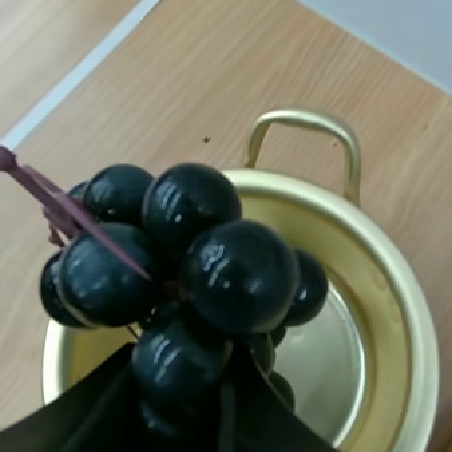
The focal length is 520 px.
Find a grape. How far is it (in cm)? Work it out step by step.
Position in the image: (211, 273)
Edges: (207, 320), (276, 235)
Span in the image = √((276 − 207)² + (320 − 235)²) = 109 px
Physical span ≈ 2.2 cm
Depth = focal length × physical span ÷ span in the image = 520 × 2.2 ÷ 109 = 10.5 cm
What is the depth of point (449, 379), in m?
0.27
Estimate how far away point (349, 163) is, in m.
0.23
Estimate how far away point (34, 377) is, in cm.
29.4
